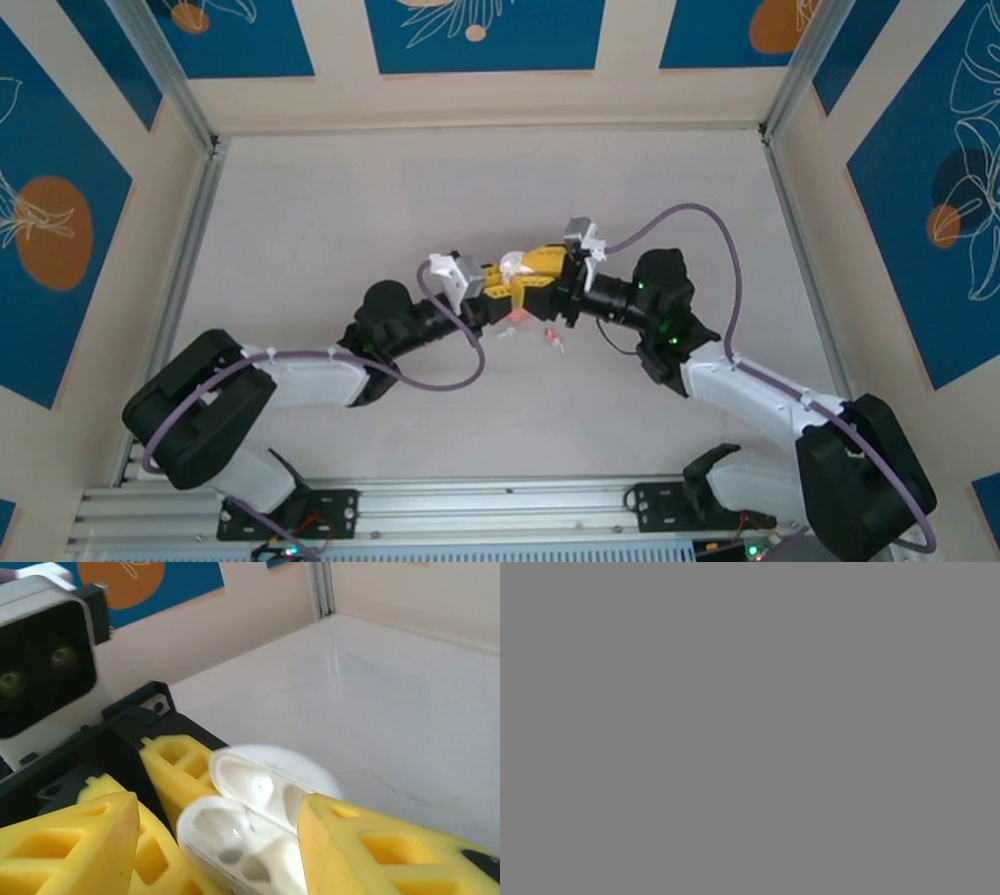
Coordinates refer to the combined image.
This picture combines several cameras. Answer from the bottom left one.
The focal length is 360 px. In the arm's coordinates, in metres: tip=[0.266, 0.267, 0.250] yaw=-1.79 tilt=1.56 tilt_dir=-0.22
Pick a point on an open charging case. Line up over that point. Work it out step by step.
Open charging case: at (243, 823)
Where the gripper would land: (230, 842)
Offset right in the image ≈ 0.004 m
Offset up in the image ≈ 0.005 m
Image right, in the arm's axes = (cos(yaw), sin(yaw)) = (cos(-1.79), sin(-1.79)) = (-0.217, -0.976)
Image up, in the arm's axes = (-sin(yaw), cos(yaw)) = (0.976, -0.217)
Move = offset right × image right + offset up × image up = 0.004 × (-0.217, -0.976) + 0.005 × (0.976, -0.217) = (0.004, -0.005) m
Goal = tip + move = (0.266, 0.267) + (0.004, -0.005) = (0.270, 0.262) m
Length of the move = √(0.004² + (-0.005)²) = 0.006 m
Lined up to begin with (within 0.02 m)? 0.006 < 0.02, so yes
